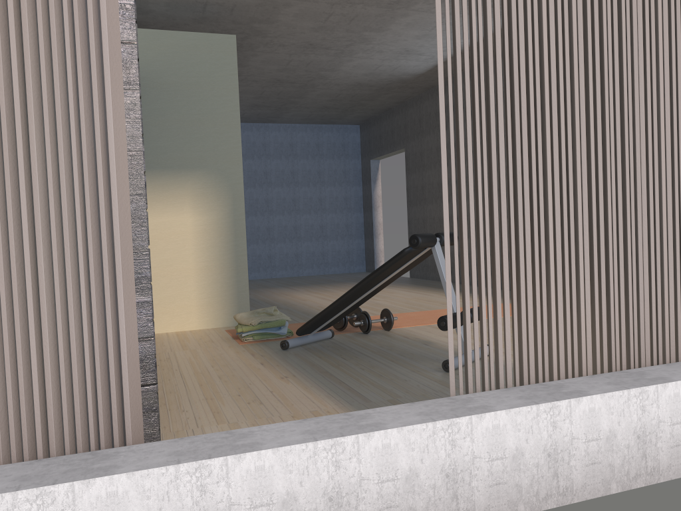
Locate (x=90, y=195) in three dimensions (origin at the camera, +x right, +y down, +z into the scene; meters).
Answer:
(-0.63, -0.15, 1.48)

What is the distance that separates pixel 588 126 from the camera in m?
2.00

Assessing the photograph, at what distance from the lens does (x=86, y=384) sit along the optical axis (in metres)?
1.51

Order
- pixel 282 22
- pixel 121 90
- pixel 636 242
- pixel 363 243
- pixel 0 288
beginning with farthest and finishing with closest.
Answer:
pixel 363 243 > pixel 282 22 > pixel 636 242 > pixel 121 90 > pixel 0 288

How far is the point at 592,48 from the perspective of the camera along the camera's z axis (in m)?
2.02

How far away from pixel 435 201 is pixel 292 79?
8.65 ft

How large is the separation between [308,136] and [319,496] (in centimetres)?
971

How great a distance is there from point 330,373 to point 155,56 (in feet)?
10.4

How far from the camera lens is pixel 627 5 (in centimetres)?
203

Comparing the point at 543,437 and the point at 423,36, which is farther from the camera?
the point at 423,36

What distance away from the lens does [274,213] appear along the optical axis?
10595mm

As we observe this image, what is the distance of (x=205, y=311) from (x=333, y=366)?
1973 millimetres

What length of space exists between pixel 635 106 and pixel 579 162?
12.5 inches

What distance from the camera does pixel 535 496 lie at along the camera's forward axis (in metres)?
1.69

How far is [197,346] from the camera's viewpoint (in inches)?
167

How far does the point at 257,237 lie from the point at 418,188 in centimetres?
315

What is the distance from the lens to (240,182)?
513 centimetres

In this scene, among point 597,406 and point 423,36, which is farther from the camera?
point 423,36

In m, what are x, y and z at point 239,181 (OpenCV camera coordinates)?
(-0.88, -0.64, 5.12)

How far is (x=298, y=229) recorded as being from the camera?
1074 centimetres

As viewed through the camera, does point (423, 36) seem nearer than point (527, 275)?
No

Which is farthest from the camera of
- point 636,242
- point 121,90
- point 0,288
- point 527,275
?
point 636,242

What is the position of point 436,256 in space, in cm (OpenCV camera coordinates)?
(56, 1, 341)
